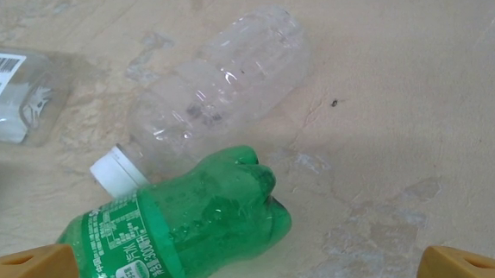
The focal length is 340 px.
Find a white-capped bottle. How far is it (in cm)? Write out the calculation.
Position in the image: (254, 62)
Edge pixels: (99, 183), (303, 29)
Size in pixels = sqrt((303 - 99)^2 + (183 - 29)^2) = 256 px
Real size: about 16.1 cm
Distance = focal length * real size / size in pixels = 340 * 16.1 / 256 = 21.4 cm
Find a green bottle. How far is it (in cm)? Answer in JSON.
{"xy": [145, 248], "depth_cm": 15.7}
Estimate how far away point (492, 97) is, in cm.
25.8
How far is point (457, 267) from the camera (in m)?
0.077
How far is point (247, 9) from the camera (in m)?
0.317
